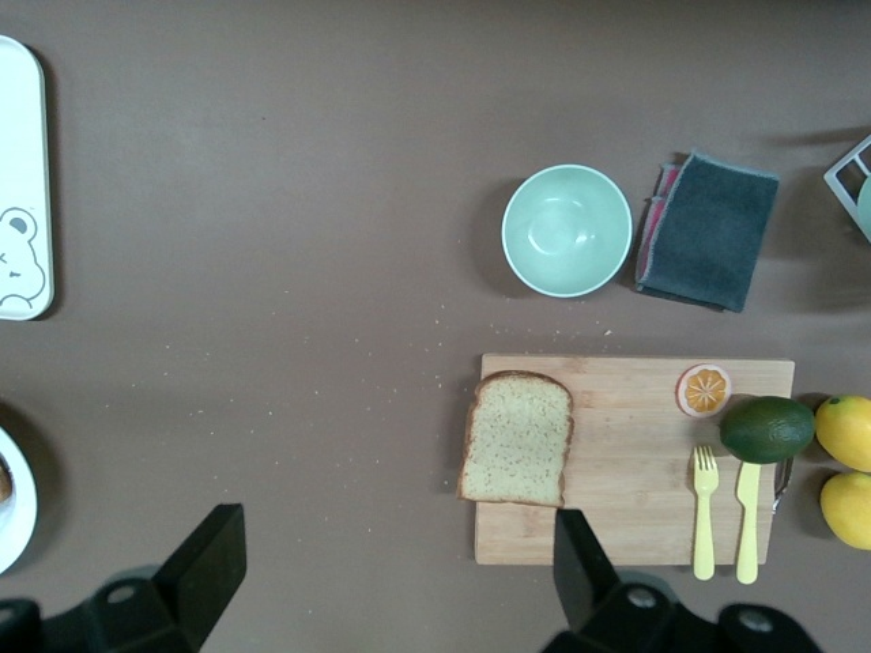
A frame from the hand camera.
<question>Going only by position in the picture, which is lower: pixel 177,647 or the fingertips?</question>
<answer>pixel 177,647</answer>
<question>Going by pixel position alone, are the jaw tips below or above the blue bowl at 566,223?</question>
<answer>below</answer>
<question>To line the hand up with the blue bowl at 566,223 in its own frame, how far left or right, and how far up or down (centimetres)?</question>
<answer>right 14.0 cm, up 12.1 cm</answer>
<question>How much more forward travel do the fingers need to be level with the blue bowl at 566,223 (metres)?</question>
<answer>0.369 m</answer>
